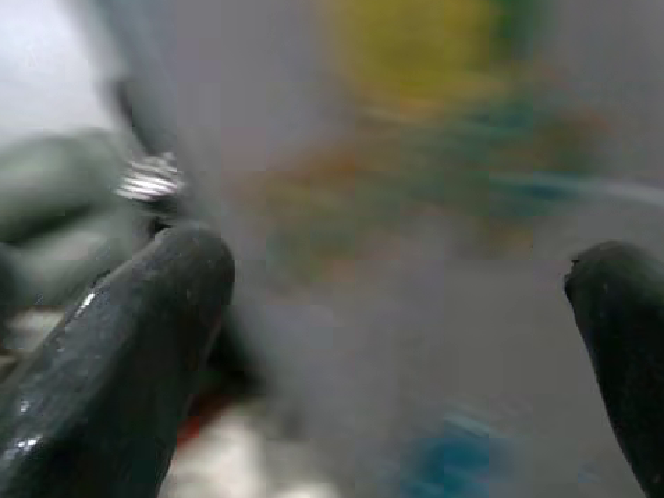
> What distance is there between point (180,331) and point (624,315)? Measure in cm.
6.4 centimeters.
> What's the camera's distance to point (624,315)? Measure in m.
0.079 meters.
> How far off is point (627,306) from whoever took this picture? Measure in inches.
3.1 inches.
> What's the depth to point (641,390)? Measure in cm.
7.4 centimeters.
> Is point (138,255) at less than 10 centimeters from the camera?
Yes.
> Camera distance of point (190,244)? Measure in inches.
3.6 inches.
